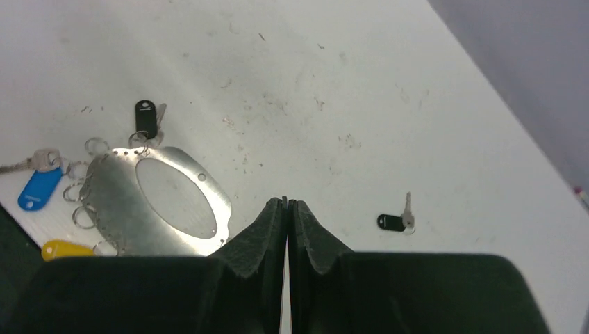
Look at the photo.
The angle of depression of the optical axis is 65°.
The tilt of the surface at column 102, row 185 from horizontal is 0°.
